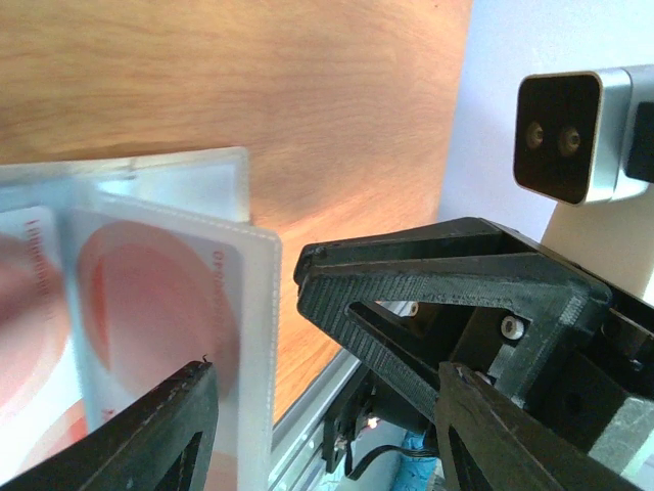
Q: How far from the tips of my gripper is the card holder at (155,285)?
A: Distance is 4.8 cm.
